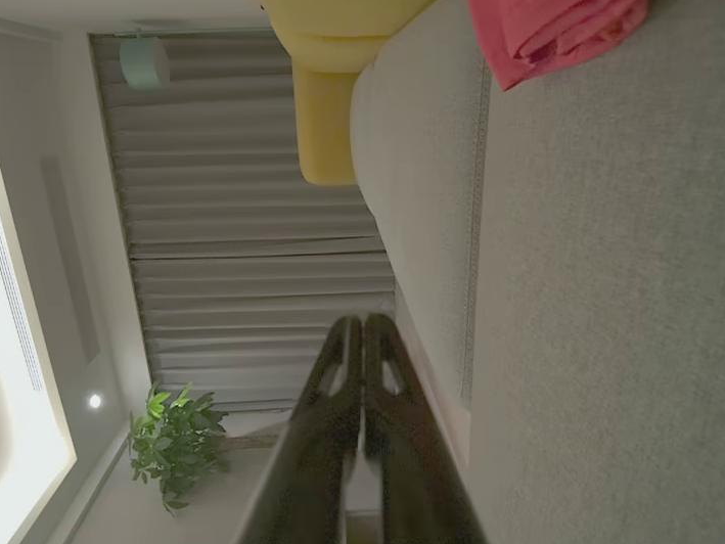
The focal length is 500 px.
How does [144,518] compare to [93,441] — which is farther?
[93,441]

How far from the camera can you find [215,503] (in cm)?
330.8

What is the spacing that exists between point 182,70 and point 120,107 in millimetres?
527

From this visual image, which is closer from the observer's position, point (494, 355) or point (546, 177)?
point (546, 177)

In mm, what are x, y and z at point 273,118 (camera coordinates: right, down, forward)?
(-638, -1101, 3644)

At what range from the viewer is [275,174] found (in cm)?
376.8

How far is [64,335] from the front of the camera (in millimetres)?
3575

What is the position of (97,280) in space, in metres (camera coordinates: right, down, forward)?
(-2.074, 0.069, 3.913)

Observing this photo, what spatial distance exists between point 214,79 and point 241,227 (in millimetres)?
1063

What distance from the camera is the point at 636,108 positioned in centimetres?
18.2

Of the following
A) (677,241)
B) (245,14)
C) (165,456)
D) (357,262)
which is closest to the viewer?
(677,241)

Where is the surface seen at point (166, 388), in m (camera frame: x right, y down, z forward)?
(-1.696, 1.004, 4.293)

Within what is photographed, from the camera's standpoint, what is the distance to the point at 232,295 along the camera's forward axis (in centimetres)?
405.5

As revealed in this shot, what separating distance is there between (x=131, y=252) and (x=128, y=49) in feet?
5.05

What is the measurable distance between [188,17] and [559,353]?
10.824 ft

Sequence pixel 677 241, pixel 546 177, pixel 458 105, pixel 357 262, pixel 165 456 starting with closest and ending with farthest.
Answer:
1. pixel 677 241
2. pixel 546 177
3. pixel 458 105
4. pixel 165 456
5. pixel 357 262

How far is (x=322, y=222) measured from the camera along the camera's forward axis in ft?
12.79

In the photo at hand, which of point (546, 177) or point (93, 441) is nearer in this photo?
point (546, 177)

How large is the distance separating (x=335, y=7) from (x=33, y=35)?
9.632 feet

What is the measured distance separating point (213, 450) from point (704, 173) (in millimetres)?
3902

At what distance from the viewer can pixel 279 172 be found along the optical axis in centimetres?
376.4

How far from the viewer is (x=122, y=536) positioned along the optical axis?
10.006 ft

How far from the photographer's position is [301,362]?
4.20 metres
